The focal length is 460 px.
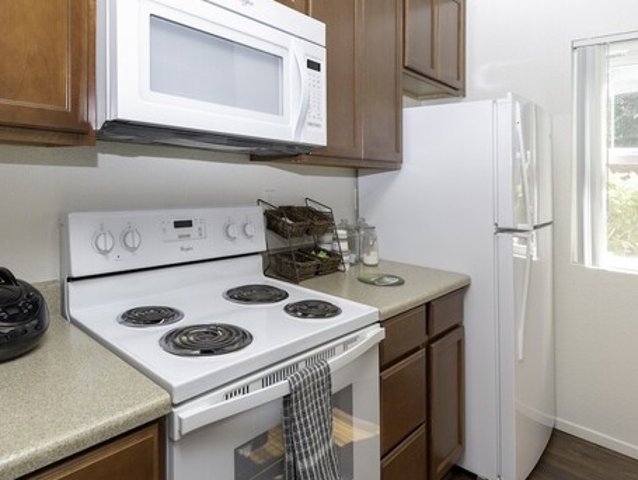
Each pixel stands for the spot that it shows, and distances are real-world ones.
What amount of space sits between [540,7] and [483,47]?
0.32 metres

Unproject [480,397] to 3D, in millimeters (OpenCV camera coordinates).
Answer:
(685, 676, 2046)

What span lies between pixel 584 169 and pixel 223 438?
228cm

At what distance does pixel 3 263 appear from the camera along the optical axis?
1.21 metres

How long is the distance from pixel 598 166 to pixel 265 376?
217 centimetres

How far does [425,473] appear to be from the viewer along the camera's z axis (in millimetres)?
1847

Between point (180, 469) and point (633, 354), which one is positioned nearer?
point (180, 469)

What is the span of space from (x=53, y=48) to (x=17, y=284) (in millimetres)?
567

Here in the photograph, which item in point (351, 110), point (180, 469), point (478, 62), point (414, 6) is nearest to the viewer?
point (180, 469)

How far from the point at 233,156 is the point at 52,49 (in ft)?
2.87

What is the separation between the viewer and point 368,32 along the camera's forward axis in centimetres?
190

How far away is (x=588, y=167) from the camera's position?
2434 millimetres

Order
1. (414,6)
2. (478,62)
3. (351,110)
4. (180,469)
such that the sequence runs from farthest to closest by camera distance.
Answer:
(478,62)
(414,6)
(351,110)
(180,469)

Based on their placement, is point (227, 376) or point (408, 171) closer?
point (227, 376)

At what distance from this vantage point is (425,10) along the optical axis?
2284 millimetres

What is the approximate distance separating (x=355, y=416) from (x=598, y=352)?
1.66 metres

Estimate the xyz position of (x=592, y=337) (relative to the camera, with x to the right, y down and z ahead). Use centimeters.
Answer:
(137, 49, 244)

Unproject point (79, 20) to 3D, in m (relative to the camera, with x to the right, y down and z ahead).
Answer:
(-0.57, -0.52, 1.03)

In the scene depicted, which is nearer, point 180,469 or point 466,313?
point 180,469

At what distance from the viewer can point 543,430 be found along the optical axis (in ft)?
7.62

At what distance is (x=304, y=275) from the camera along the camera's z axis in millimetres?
1877

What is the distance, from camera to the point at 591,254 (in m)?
2.47

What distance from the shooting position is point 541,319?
224 centimetres
